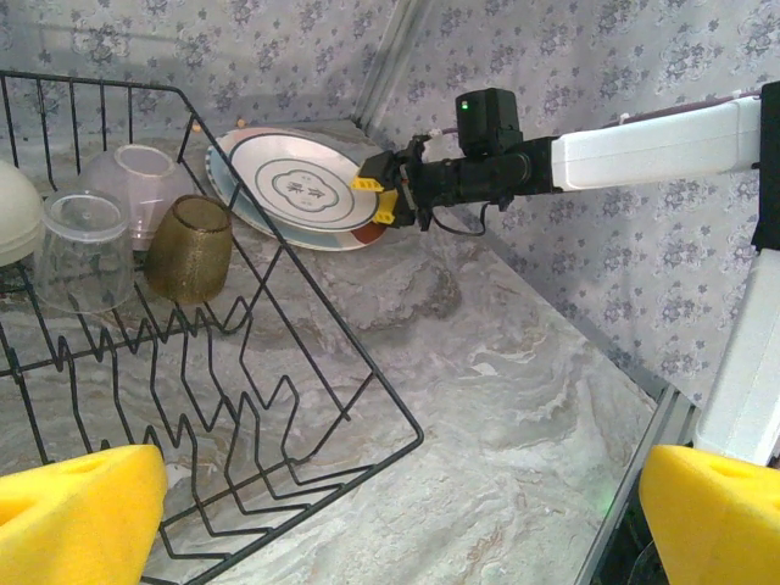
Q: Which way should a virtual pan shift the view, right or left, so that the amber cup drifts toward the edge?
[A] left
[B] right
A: [B]
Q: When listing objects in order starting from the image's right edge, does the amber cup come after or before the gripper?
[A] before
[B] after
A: [B]
